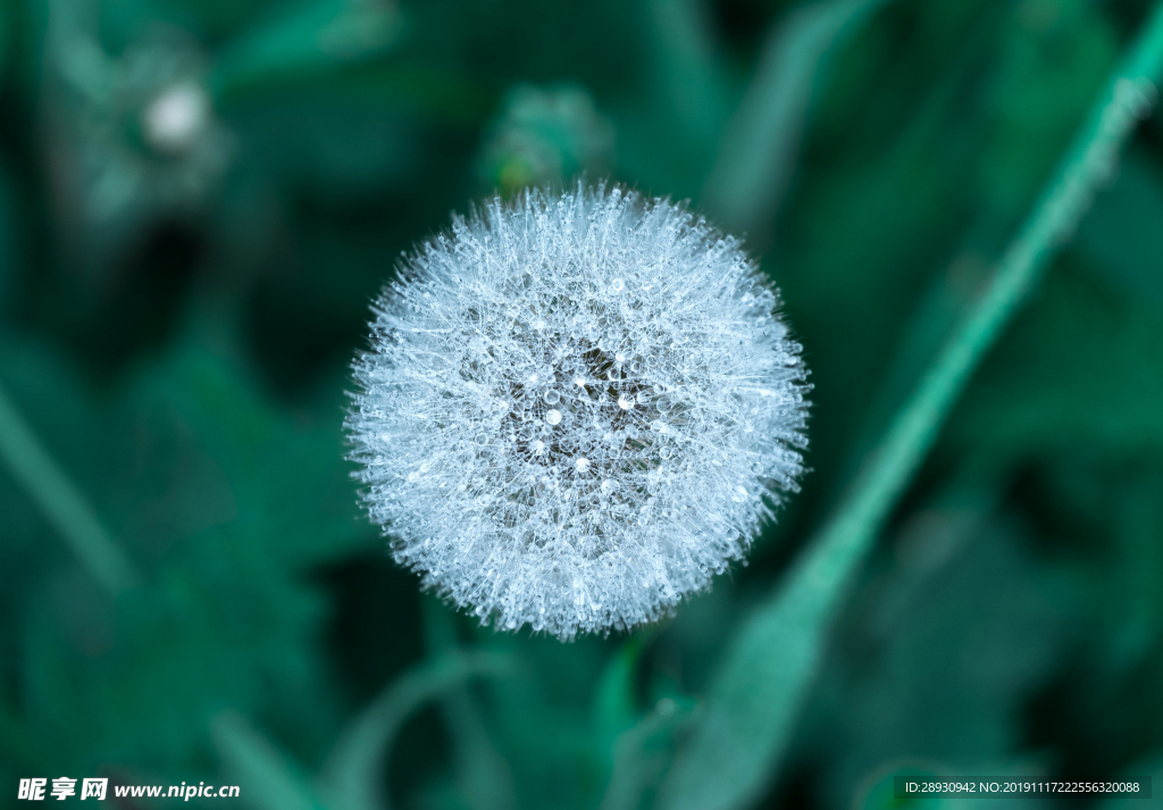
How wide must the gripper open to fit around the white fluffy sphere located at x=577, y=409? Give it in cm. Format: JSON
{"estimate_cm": 4.0}
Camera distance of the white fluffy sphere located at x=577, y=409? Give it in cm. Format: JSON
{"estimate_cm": 10.8}
